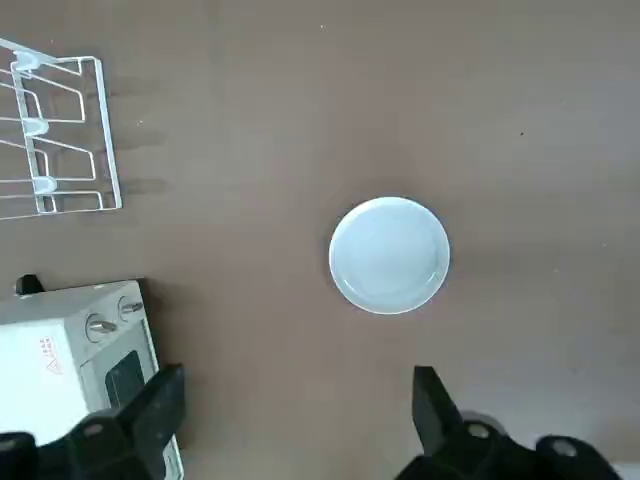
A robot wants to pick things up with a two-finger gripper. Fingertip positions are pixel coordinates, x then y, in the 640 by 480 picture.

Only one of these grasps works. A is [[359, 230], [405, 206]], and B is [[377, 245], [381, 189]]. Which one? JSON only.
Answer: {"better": "B", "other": "too_narrow"}

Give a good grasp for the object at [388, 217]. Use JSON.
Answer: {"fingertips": [[393, 250], [423, 201]]}

